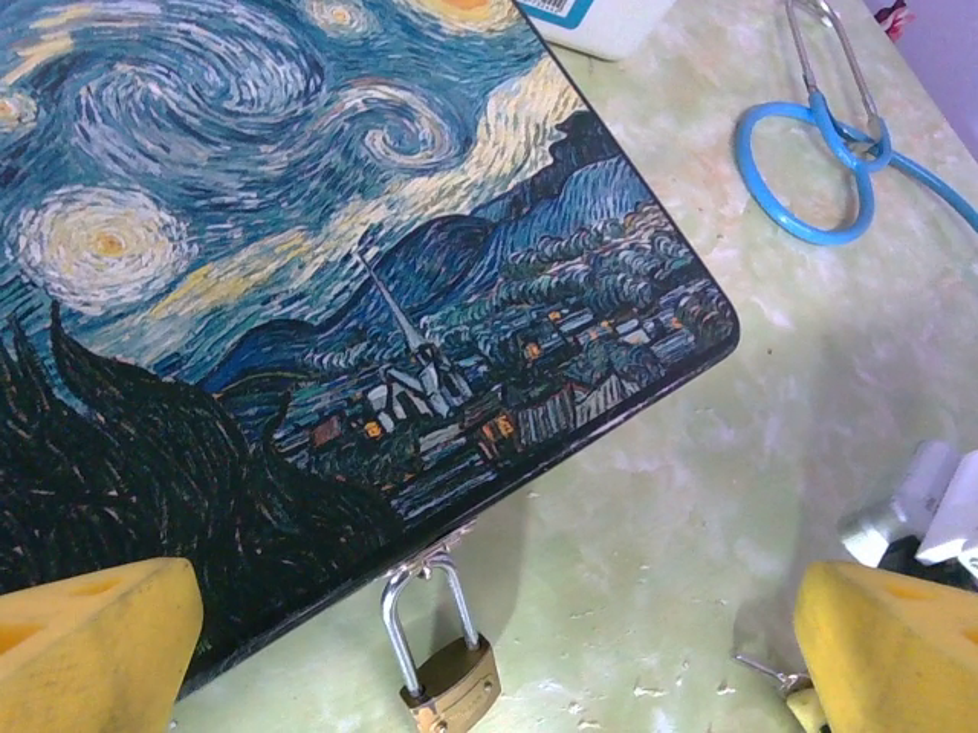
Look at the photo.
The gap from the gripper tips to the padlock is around 104 mm.
